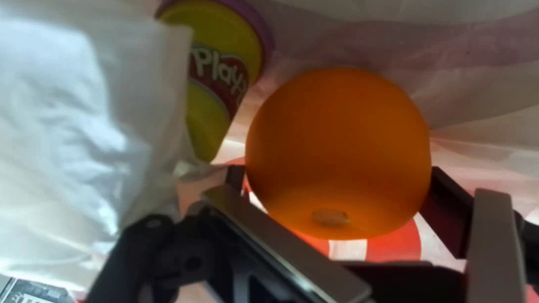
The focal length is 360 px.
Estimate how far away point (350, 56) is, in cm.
14.3
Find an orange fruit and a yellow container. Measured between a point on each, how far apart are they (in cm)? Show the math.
Orange fruit: at (336, 143), depth ≈ 12.1 cm
Yellow container: at (226, 64), depth ≈ 12.3 cm
Offset in the image plane ≈ 4.6 cm
Depth offset = 12.3 - 12.1 = 0.2 cm
Distance = sqrt(offset in the image plane^2 + depth offset^2) = sqrt(4.6^2 + 0.2^2) = 4.6 cm
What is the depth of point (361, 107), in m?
0.125
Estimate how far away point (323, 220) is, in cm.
13.1
